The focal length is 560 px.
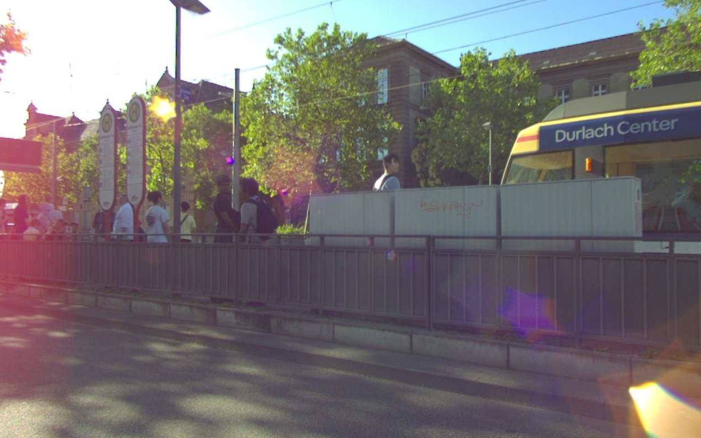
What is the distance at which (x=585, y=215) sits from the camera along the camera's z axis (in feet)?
16.0

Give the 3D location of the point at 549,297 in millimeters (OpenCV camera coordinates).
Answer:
(1744, 666, 4934)

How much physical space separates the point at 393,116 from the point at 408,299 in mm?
40042

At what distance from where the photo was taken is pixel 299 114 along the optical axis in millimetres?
35373

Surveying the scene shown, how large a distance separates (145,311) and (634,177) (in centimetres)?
669

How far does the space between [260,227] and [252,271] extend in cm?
57

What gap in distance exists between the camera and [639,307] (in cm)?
458

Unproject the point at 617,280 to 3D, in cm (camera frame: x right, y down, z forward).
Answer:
(220, 49, 465)

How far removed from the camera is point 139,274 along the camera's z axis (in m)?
8.59

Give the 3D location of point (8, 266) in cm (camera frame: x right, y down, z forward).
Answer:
(-706, 94, 1128)

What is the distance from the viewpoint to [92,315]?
27.8ft

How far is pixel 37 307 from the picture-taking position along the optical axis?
9.31m

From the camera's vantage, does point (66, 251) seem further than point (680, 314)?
Yes

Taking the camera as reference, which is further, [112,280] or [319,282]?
[112,280]

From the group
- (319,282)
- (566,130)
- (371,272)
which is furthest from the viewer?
(566,130)

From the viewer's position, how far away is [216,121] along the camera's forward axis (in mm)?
52180

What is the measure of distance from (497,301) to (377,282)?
135 cm

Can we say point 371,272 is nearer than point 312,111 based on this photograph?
Yes

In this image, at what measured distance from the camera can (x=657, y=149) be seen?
9.66m

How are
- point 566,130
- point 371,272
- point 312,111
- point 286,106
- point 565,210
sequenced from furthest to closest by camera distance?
point 286,106 > point 312,111 > point 566,130 > point 371,272 > point 565,210

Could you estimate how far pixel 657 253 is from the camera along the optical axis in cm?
448

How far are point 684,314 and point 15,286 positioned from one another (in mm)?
11249

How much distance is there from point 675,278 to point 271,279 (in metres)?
4.33
